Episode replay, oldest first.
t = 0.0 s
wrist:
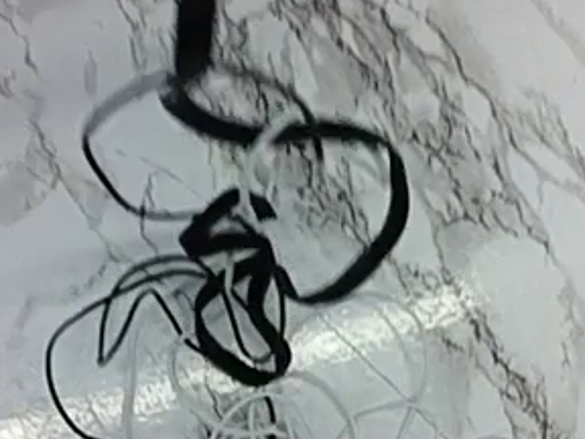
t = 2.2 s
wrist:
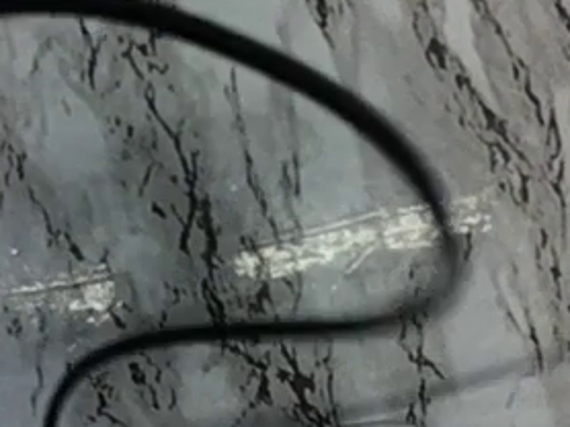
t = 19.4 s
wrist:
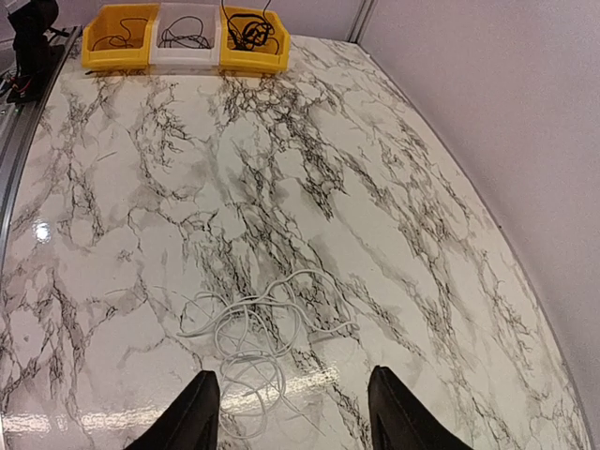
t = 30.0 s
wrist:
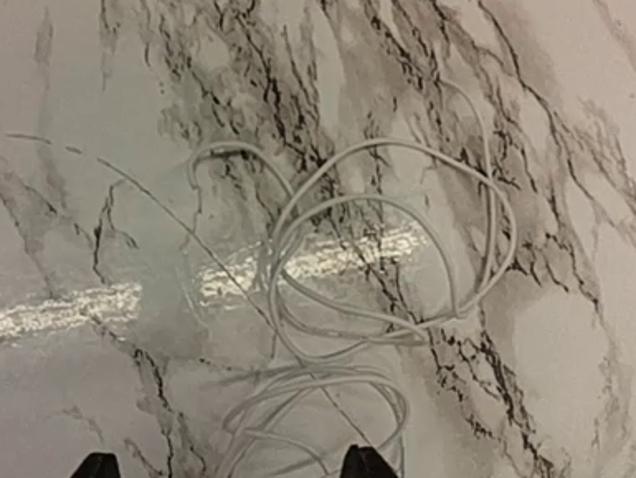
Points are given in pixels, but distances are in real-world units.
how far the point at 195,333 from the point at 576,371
roughly 13.6 centimetres
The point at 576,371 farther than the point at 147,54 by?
roughly 2.8 centimetres
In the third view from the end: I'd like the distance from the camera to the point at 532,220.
roughly 10.9 centimetres
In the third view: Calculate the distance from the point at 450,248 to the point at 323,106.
roughly 31.5 centimetres
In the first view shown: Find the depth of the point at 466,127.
roughly 30.8 centimetres
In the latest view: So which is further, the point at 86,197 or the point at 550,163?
the point at 550,163
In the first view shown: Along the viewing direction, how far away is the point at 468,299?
roughly 28.7 centimetres
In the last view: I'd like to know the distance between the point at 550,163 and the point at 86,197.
roughly 16.0 centimetres
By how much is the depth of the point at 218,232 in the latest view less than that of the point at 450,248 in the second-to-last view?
25.4 centimetres
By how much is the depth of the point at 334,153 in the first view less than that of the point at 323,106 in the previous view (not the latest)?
24.2 centimetres
